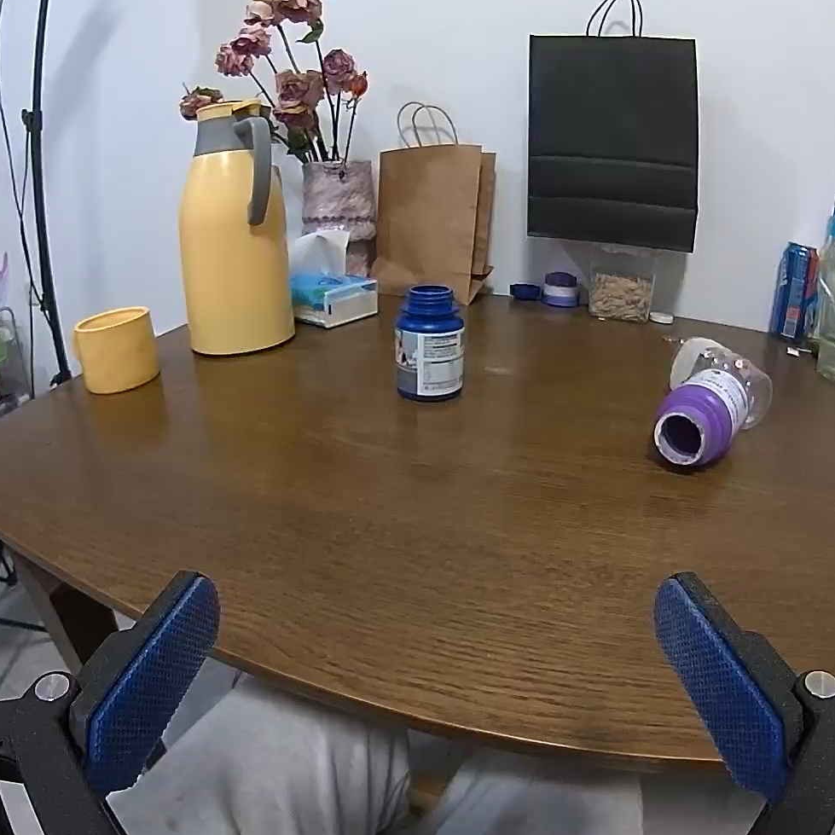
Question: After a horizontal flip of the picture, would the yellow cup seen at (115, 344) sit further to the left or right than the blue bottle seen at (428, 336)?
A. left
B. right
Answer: B

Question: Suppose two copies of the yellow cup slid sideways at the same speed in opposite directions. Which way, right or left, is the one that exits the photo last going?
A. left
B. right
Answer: B

